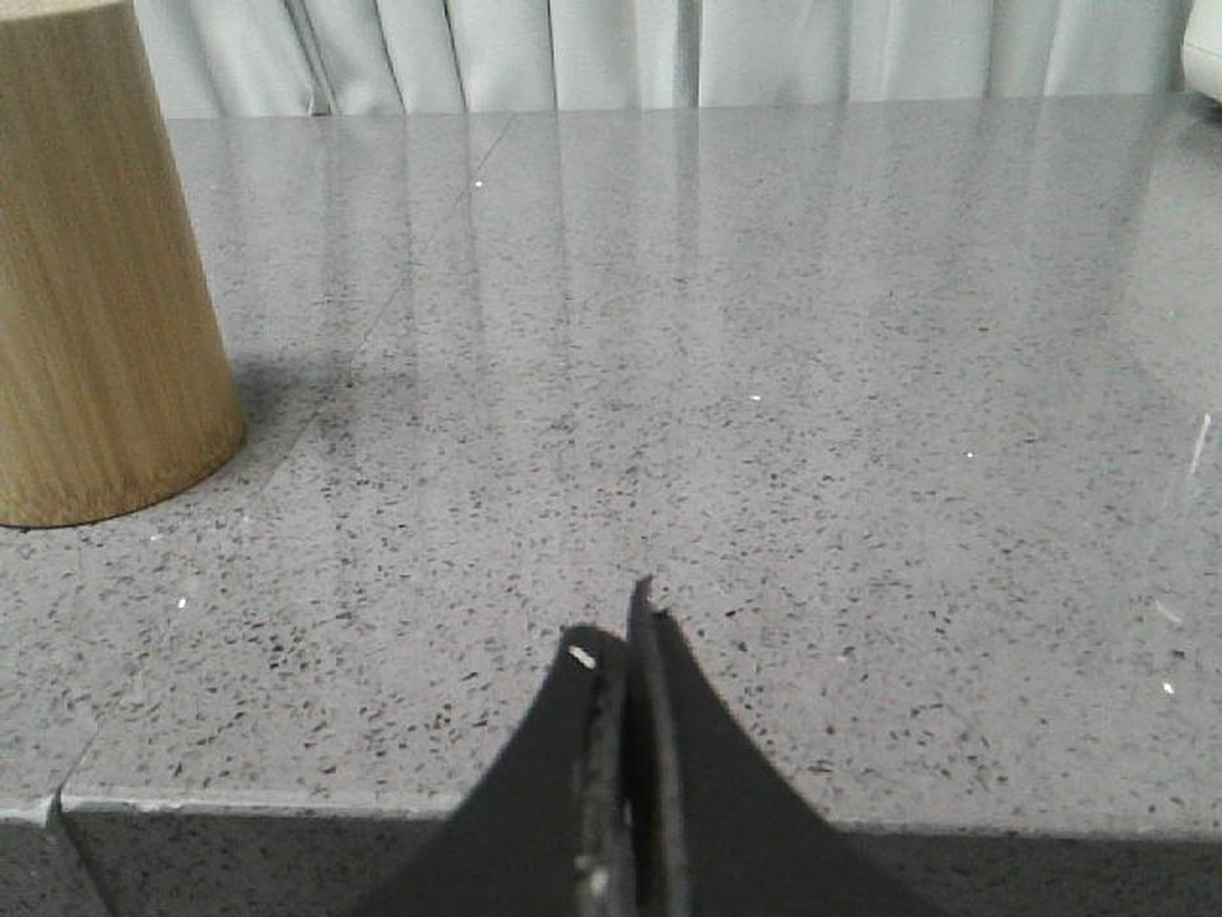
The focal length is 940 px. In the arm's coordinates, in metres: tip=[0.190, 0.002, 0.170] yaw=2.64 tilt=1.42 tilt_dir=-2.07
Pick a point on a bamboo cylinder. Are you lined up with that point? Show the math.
Bamboo cylinder: at (102, 268)
Going straight down, the gripper lands: below the picture
Error right in the picture ≈ -0.128 m
Error up in the picture ≈ 0.143 m
Picture right, in the arm's axes = (cos(yaw), sin(yaw)) = (cos(2.64), sin(2.64)) = (-0.877, 0.481)
Picture up, in the arm's axes = (-sin(yaw), cos(yaw)) = (-0.481, -0.877)
Move = error right * picture right + error up * picture up = -0.128 * (-0.877, 0.481) + 0.143 * (-0.481, -0.877) = (0.043, -0.187) m
Target = tip + move = (0.190, 0.002) + (0.043, -0.187) = (0.233, -0.185) m
Distance to move = sqrt(0.043^2 + (-0.187)^2) = 0.192 m
Lined up (within 0.02 m)? 0.192 >= 0.02, so no
